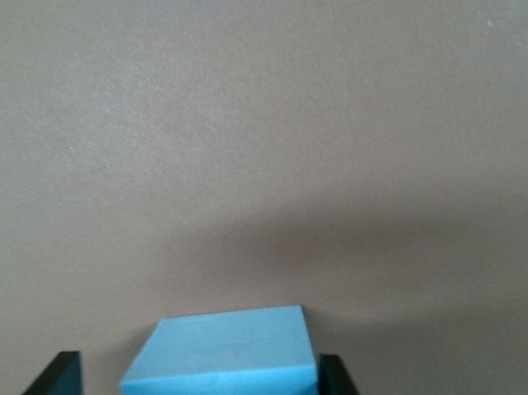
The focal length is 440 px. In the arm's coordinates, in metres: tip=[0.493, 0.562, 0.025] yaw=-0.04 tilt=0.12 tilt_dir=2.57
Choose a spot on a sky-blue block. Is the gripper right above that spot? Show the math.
Sky-blue block: at (221, 386)
Spot straight below the gripper: (203, 366)
Offset right in the picture ≈ 0.011 m
Offset up in the picture ≈ 0.007 m (as if seen from straight overhead; perspective puts the point's pixel below the landing spot)
Picture right, in the arm's axes = (cos(yaw), sin(yaw)) = (cos(-0.04), sin(-0.04)) = (0.999, -0.040)
Picture up, in the arm's axes = (-sin(yaw), cos(yaw)) = (0.040, 0.999)
Move = offset right * picture right + offset up * picture up = 0.011 * (0.999, -0.040) + 0.007 * (0.040, 0.999) = (0.011, 0.007) m
Target = tip + move = (0.493, 0.562) + (0.011, 0.007) = (0.504, 0.569) m
Distance to move = sqrt(0.011^2 + 0.007^2) = 0.013 m
Lined up (within 0.02 m)? 0.013 < 0.02, so yes
